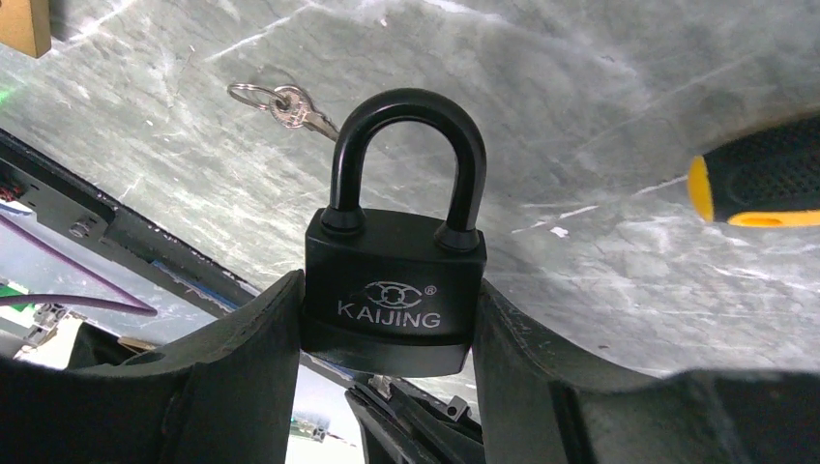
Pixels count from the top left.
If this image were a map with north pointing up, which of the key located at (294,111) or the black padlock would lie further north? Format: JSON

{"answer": "the key"}

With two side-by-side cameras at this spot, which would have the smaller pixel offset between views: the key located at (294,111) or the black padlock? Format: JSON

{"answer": "the key"}

